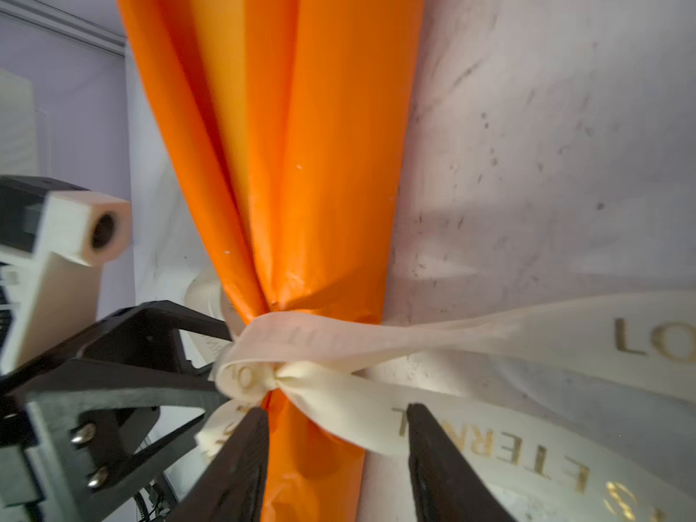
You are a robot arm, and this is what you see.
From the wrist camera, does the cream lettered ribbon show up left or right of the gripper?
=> Right.
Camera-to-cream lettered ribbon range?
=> 0.076 m.
